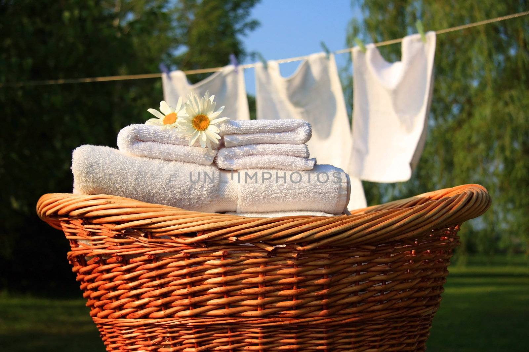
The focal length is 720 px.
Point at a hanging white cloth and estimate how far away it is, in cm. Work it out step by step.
Location: (313, 109)
Opposite edges: (275, 61), (365, 206)
Span in pixels = √((365 - 275)² + (206 - 61)²) = 171 px
Physical span ≈ 51.7 cm
Depth = focal length · physical span / span in pixels = 720 · 51.7 / 171 = 217.7 cm
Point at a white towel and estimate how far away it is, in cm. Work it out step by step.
Location: (207, 183)
Opposite edges: (73, 171), (346, 196)
Span in pixels = √((346 - 73)² + (196 - 171)²) = 274 px
Physical span ≈ 42.6 cm
Depth = focal length · physical span / span in pixels = 720 · 42.6 / 274 = 111.9 cm
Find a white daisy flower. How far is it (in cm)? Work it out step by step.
Location: (201, 120)
Opposite edges: (198, 95), (205, 147)
Span in pixels = √((205 - 198)² + (147 - 95)²) = 52 px
Physical span ≈ 8.1 cm
Depth = focal length · physical span / span in pixels = 720 · 8.1 / 52 = 112.2 cm
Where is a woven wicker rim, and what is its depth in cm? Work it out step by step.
Location: (274, 228)
Opposite edges: (43, 219), (487, 206)
Span in pixels = √((487 - 43)² + (219 - 206)²) = 444 px
Physical span ≈ 60.1 cm
Depth = focal length · physical span / span in pixels = 720 · 60.1 / 444 = 97.5 cm
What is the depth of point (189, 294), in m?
0.985
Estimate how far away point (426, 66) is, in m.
1.991
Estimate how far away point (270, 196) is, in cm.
113.2
